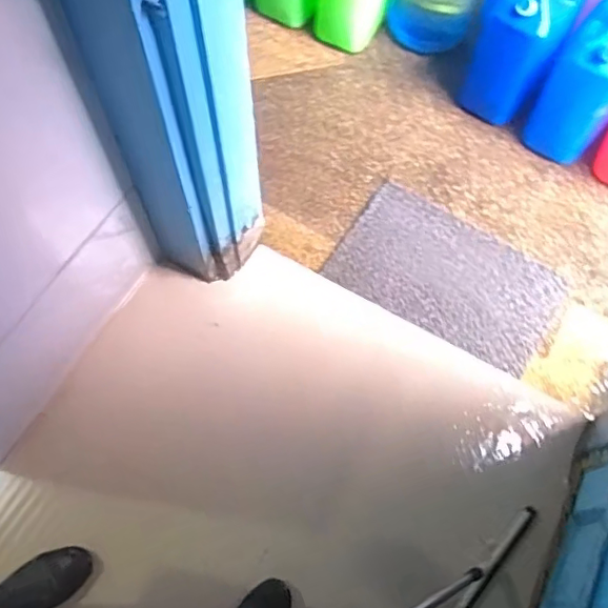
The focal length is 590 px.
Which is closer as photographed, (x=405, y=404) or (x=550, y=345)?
(x=405, y=404)

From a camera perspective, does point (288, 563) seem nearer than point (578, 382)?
Yes

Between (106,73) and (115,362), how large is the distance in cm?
68.9

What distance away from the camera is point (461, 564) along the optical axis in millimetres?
1132

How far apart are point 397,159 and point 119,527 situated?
1246mm

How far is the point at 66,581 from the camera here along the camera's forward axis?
108.1 cm

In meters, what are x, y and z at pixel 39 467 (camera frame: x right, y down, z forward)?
(-0.627, 0.389, 1.380)

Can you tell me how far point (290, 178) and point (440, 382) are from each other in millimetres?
759

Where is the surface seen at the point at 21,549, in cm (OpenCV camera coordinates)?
(-64.1, 55.8, 131.0)

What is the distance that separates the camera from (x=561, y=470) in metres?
1.19

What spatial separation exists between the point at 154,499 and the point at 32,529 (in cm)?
30.7

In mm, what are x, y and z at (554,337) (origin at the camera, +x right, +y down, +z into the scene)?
(671, 89, 1553)

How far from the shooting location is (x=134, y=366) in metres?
1.43

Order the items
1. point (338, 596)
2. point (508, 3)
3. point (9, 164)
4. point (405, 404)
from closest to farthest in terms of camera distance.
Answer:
point (9, 164) < point (338, 596) < point (405, 404) < point (508, 3)

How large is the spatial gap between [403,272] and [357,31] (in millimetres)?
823

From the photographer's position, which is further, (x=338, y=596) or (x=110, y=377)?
(x=110, y=377)

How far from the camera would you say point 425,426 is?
130.2cm

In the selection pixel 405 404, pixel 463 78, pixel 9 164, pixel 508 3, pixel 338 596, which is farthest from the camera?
pixel 463 78

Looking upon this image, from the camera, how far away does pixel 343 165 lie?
175.0 centimetres

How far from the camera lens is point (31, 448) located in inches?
54.65

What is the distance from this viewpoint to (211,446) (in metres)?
1.38

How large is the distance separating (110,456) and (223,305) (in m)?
0.45
